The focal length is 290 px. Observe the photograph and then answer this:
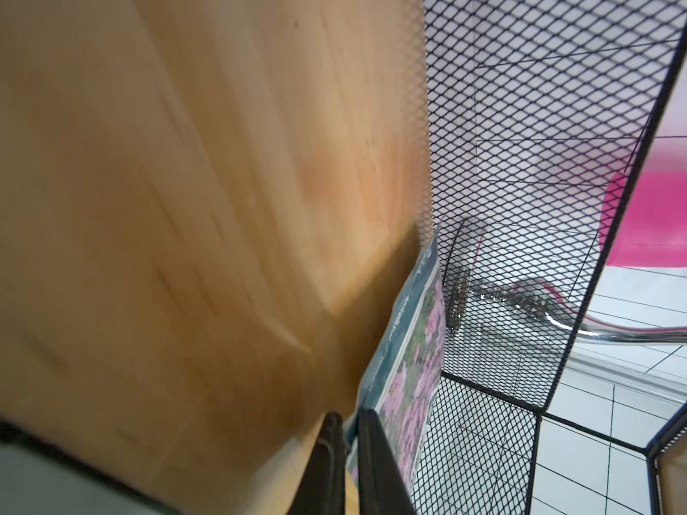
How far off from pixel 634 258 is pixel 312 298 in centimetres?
31.5

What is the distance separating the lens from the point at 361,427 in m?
0.091

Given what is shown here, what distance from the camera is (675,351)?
19.13 inches

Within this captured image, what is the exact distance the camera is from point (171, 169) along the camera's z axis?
4.6 cm

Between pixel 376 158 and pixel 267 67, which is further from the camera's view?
pixel 376 158

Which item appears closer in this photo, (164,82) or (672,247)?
(164,82)

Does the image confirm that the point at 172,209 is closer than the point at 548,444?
Yes

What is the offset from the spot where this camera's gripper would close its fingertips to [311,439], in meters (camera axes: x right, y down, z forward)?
(-0.009, 0.008, 0.003)

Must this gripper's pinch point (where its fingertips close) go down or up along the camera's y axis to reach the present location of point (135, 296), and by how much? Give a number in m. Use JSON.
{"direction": "up", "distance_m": 0.044}

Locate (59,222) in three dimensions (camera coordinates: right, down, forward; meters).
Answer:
(-0.037, -0.004, 0.037)

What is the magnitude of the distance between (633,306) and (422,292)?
500 millimetres

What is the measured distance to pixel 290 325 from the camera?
0.079 m

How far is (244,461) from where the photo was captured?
0.074 metres

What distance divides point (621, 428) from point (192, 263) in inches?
31.62

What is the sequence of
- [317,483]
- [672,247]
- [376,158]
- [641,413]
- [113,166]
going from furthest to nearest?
[641,413]
[672,247]
[376,158]
[317,483]
[113,166]

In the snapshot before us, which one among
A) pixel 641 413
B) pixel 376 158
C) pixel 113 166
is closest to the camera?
pixel 113 166

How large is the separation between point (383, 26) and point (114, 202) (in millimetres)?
83

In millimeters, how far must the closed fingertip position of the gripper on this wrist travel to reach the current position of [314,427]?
9

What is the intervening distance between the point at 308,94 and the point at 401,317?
3.40 inches

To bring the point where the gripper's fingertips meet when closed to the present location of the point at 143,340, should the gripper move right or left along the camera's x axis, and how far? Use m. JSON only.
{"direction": "left", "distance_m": 0.032}

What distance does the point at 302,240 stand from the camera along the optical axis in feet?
0.247

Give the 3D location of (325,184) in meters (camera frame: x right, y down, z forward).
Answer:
(-0.005, -0.018, 0.078)

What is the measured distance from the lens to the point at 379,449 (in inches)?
3.14

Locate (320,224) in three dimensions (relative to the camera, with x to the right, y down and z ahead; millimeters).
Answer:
(-6, -8, 80)

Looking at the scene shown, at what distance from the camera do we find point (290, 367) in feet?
0.269

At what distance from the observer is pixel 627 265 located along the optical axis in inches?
10.43
